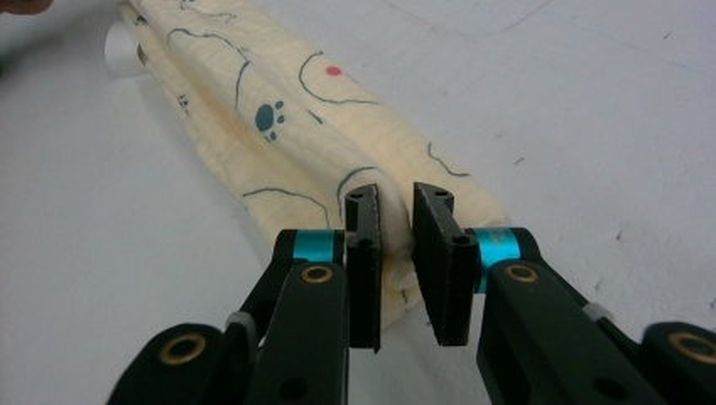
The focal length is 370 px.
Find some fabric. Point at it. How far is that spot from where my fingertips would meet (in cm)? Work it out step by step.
Where the fingertips would meet: pixel (386, 223), depth ≈ 11.2 cm
Fabric: pixel (299, 139), depth ≈ 13.1 cm
Ahead = object depth - fingertip depth = 13.1 - 11.2 = 1.9 cm
Right of the fingertips ≈ -2.9 cm
Down from the fingertips ≈ -2.9 cm
Straight-line distance = √(ahead² + right² + down²) = √(1.9² + (-2.9)² + (-2.9)²) = 4.5 cm
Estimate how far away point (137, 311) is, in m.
0.154
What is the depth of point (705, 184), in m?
0.121
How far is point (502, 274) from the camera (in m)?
0.067
